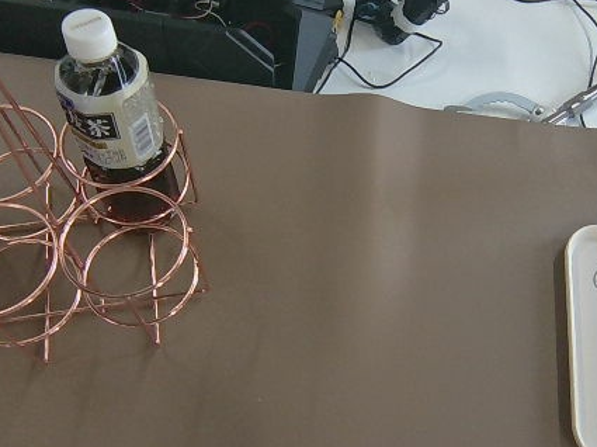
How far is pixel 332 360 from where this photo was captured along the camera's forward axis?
0.54 metres

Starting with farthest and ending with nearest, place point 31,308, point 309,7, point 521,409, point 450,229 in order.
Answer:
point 309,7
point 450,229
point 31,308
point 521,409

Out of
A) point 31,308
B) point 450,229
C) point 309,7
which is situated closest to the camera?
point 31,308

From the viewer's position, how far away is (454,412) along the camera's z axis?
1.721ft

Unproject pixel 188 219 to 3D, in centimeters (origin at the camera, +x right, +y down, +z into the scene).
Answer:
(-9.9, -0.3, 60.4)

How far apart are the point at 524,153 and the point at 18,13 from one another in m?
0.52

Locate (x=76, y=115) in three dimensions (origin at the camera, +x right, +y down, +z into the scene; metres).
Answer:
(-0.147, -0.071, 0.450)

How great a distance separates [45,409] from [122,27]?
1.196ft

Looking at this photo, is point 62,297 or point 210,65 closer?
point 62,297

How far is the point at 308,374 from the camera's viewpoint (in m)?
0.54

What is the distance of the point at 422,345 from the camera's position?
0.55m

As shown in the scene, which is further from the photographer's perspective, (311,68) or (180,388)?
(311,68)

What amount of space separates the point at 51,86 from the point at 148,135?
0.802 feet

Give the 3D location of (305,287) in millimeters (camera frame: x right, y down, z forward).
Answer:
(6, 56, 574)

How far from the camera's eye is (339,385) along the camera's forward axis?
534 mm

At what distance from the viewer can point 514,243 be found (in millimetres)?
595

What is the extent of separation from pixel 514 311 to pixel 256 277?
0.23 m

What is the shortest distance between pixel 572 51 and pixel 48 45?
2.099 ft

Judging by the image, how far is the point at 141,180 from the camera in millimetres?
501

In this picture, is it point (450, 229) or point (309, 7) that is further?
point (309, 7)

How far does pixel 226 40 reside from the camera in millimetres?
651

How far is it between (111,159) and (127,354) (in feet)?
0.54

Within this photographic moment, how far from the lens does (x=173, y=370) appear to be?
54.0 cm
